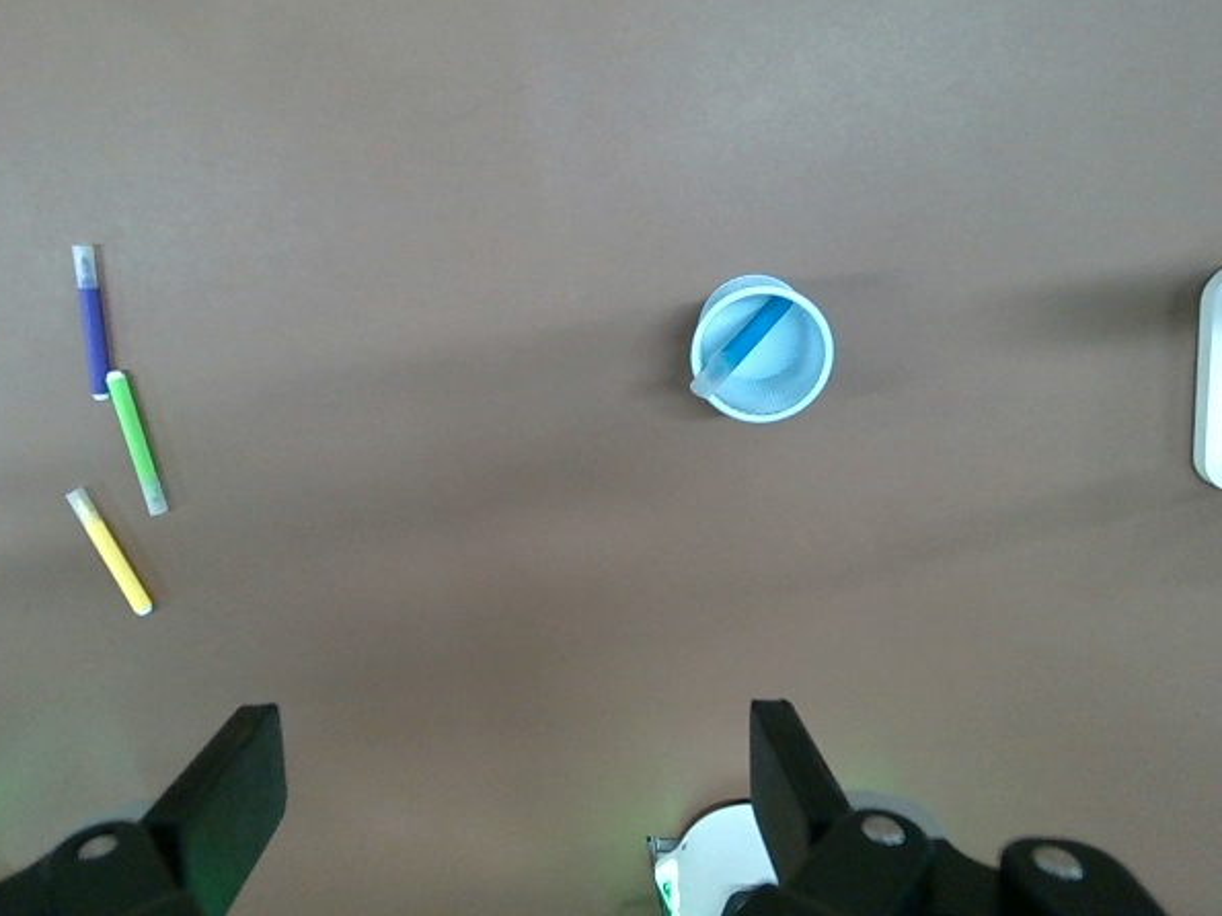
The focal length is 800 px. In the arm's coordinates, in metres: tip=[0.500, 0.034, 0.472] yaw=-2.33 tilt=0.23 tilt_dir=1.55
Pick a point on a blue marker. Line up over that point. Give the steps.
Blue marker: pixel (717, 370)
Going straight down, the gripper lands at: (654, 339)
Gap right in the image ≈ 0.047 m
Gap up in the image ≈ -0.004 m
Image right, in the arm's axes = (cos(yaw), sin(yaw)) = (cos(-2.33), sin(-2.33)) = (-0.688, -0.725)
Image up, in the arm's axes = (-sin(yaw), cos(yaw)) = (0.725, -0.688)
Move = gap right × image right + gap up × image up = 0.047 × (-0.688, -0.725) + (-0.004) × (0.725, -0.688) = (-0.035, -0.031) m
New position = tip + move = (0.500, 0.034) + (-0.035, -0.031) = (0.465, 0.003) m
Distance to move = √((-0.035)² + (-0.031)²) = 0.047 m
Lined up to begin with (within 0.02 m)? 0.047 ≥ 0.02, so no
